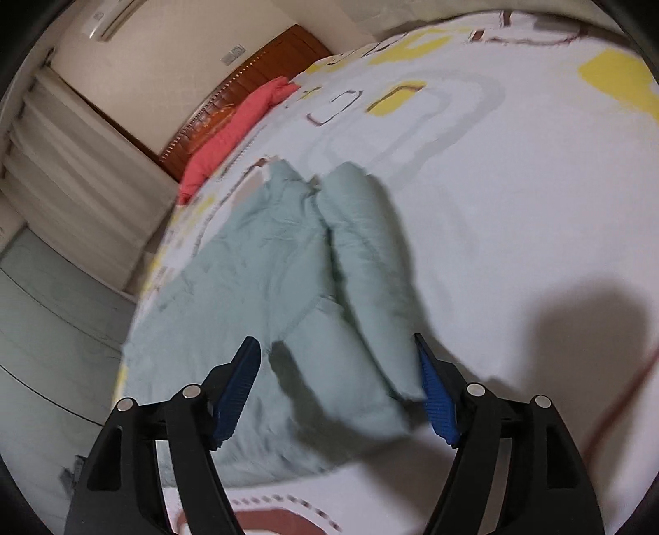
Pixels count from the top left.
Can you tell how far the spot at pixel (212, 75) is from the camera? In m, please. 1.149 m
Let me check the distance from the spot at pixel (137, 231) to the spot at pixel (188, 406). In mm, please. 2113 mm
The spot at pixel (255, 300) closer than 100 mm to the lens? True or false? false
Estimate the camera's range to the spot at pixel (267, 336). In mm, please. 145 mm
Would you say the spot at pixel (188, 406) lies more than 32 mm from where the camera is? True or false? true
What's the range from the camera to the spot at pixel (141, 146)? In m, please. 1.269 m
